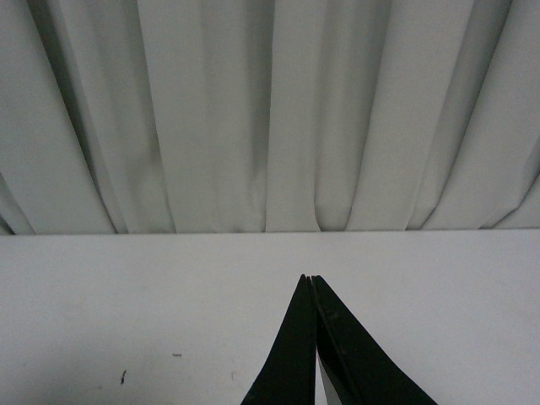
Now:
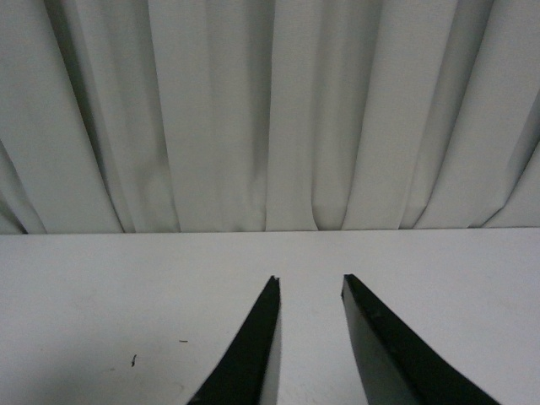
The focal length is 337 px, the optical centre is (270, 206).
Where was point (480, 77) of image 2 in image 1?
[500, 69]
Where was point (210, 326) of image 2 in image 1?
[206, 337]
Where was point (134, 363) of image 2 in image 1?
[123, 380]
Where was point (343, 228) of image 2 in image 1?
[347, 229]
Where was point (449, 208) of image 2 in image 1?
[459, 209]
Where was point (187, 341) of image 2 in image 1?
[181, 354]
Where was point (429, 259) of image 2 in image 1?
[438, 263]
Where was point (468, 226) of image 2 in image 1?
[479, 227]
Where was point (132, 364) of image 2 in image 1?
[122, 381]
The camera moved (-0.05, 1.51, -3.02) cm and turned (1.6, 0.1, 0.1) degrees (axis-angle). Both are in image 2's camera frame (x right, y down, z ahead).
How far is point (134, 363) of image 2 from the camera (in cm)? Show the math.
Same point in image 1: (123, 380)
Lens distortion: small
Corrected for the turn = (123, 380) rotated by (-1.6, -0.1, -0.1) degrees = (120, 393)
Shift in y = 393 - 363 = 30 px
Pixels from centre = 393 - 206 = 187 px
Depth = (focal length × move down - pixels from centre × move ahead) / shift = (337 × 1.51 - 187 × (-3.02)) / 30 = (508.87 - (-564.74)) / 30 = 1073.61 / 30 = 35.8 cm
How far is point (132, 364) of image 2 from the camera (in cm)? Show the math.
Same point in image 1: (122, 381)
Lens distortion: small
Corrected for the turn = (122, 381) rotated by (-1.6, -0.1, -0.1) degrees = (119, 394)
Shift in y = 394 - 364 = 30 px
Pixels from centre = 394 - 206 = 188 px
Depth = (focal length × move down - pixels from centre × move ahead) / shift = (337 × 1.51 - 188 × (-3.02)) / 30 = (508.87 - (-567.76)) / 30 = 1076.63 / 30 = 35.9 cm
